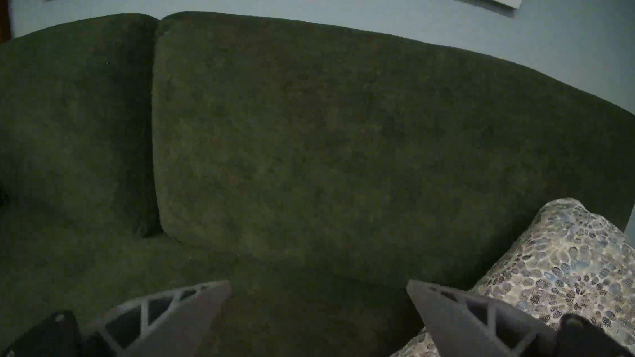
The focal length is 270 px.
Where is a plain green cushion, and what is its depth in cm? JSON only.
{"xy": [387, 160], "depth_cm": 42.5}
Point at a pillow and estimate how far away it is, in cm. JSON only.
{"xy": [572, 262], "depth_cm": 26.1}
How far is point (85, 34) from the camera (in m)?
0.41
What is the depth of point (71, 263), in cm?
48.4
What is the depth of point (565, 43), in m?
0.55
